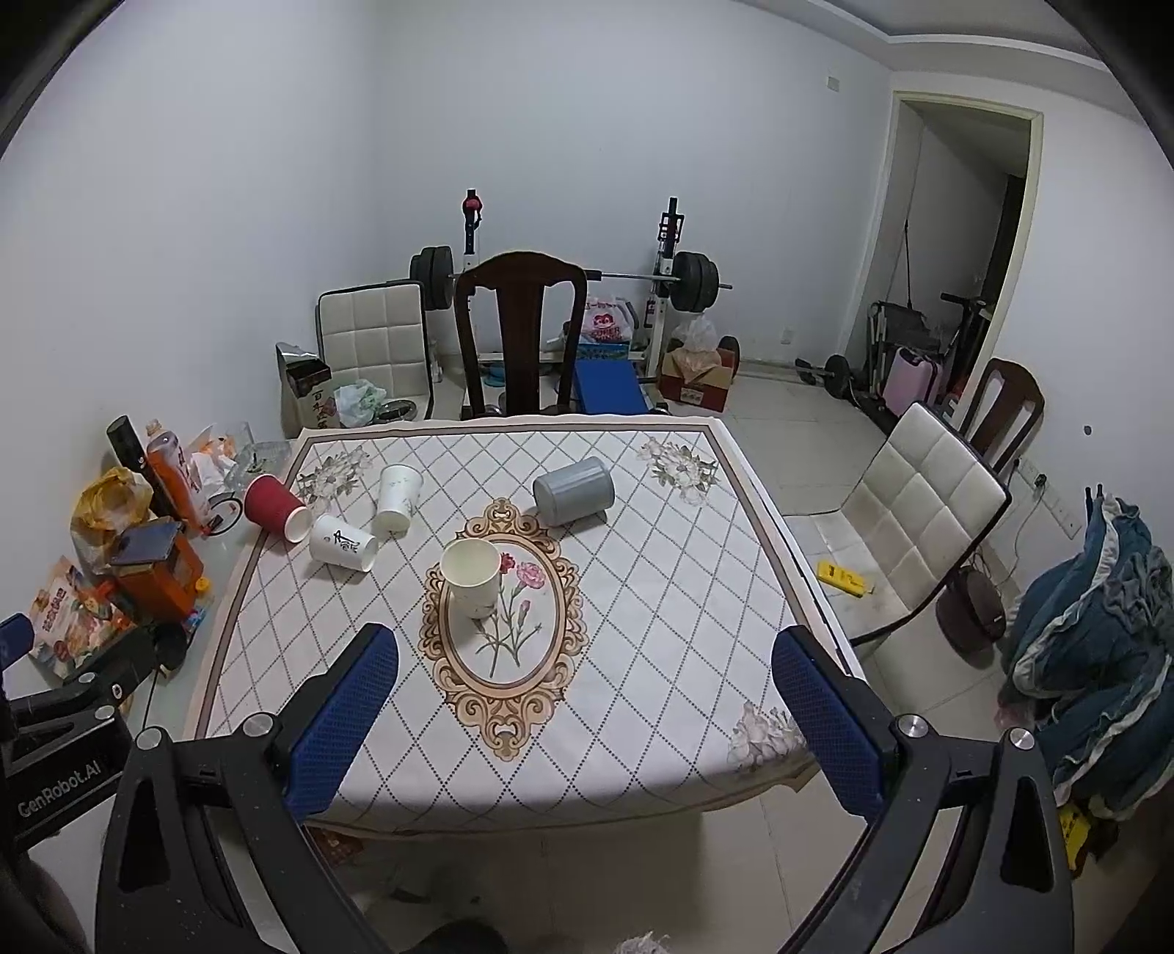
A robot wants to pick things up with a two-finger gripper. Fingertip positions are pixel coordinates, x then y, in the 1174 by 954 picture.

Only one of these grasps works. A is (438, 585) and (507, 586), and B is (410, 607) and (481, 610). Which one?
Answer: A

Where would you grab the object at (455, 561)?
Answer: [[437, 583], [508, 571]]

